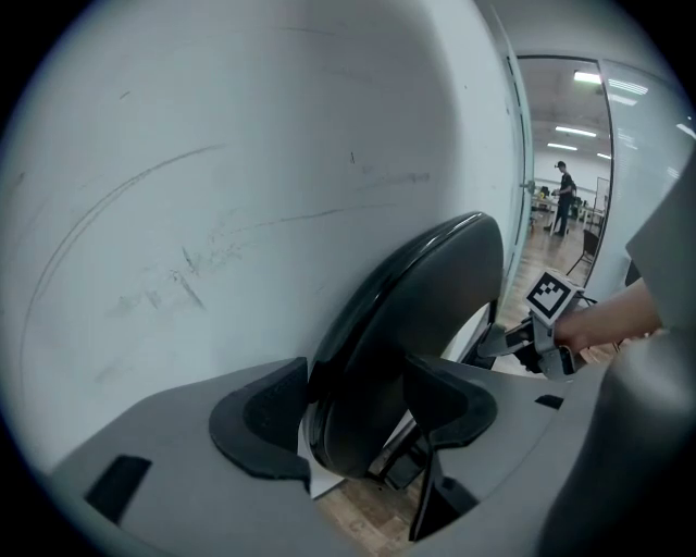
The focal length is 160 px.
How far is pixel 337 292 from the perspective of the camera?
96 millimetres

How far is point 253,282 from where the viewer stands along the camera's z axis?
6.5 cm

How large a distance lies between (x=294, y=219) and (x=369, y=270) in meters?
0.058

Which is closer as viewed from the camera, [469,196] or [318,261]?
[318,261]

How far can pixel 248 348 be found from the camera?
0.071 metres

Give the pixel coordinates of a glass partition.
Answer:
[644,163]

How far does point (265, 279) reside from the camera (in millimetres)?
68

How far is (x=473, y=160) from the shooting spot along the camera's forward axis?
0.176 metres

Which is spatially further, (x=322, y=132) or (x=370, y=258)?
(x=370, y=258)

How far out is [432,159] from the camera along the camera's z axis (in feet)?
0.377

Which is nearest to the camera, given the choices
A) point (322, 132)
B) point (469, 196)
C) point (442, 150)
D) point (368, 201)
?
point (322, 132)

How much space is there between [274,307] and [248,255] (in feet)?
0.091

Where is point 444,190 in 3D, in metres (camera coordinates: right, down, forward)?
(0.092, -0.088, 0.140)

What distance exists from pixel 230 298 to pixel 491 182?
459 mm

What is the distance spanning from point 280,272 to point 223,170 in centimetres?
4.8

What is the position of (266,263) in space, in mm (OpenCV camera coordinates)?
(-37, -7, 67)

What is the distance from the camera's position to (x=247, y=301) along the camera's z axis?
0.066 metres

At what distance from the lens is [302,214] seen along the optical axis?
0.070m
